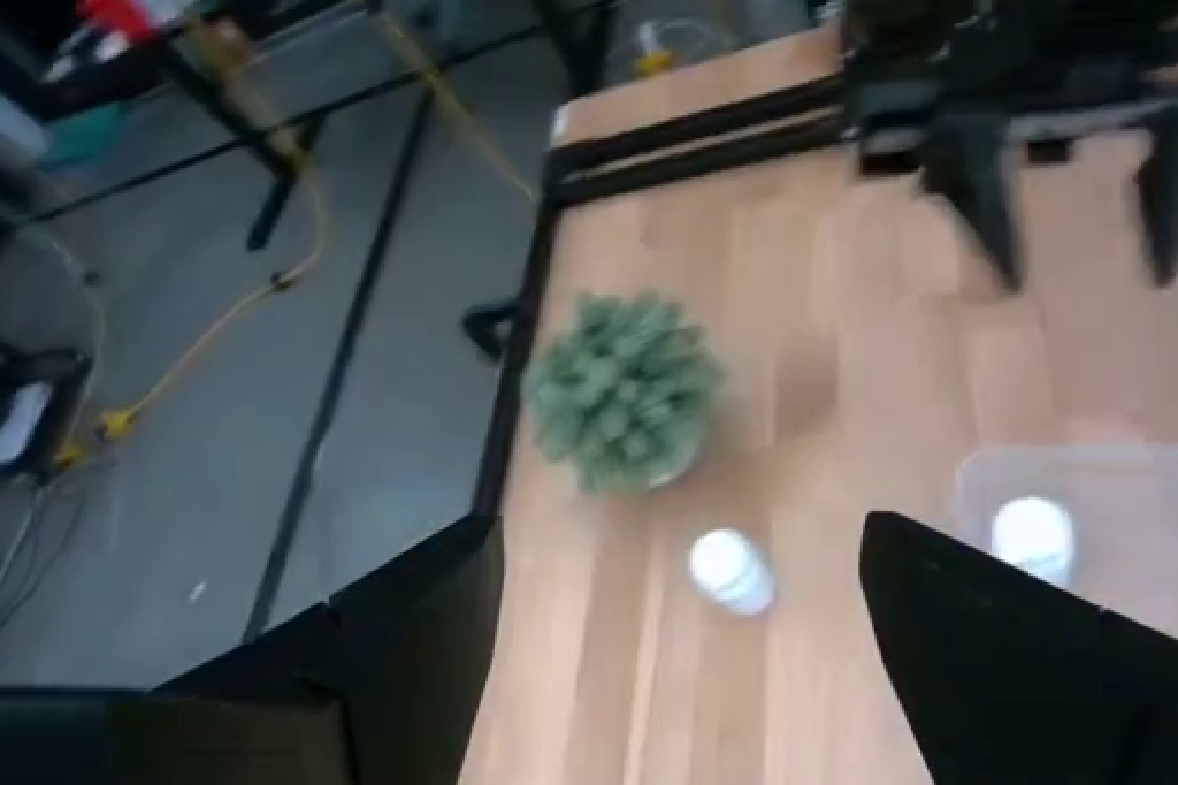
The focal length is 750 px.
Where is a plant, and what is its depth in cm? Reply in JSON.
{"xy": [624, 378], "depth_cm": 51.9}
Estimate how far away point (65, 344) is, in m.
3.479
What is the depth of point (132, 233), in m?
3.842
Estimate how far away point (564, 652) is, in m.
0.581
